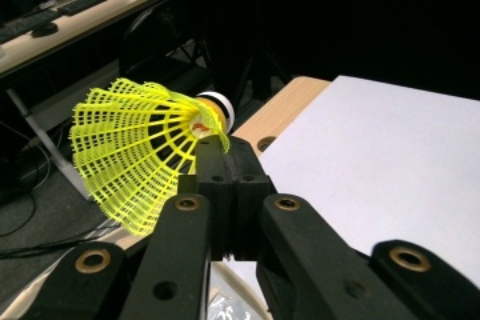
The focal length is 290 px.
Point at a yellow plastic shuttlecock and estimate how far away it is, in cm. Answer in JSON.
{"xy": [142, 123], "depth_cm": 15.7}
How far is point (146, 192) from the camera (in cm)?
16.0
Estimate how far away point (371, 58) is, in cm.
110.0
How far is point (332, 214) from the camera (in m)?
0.400
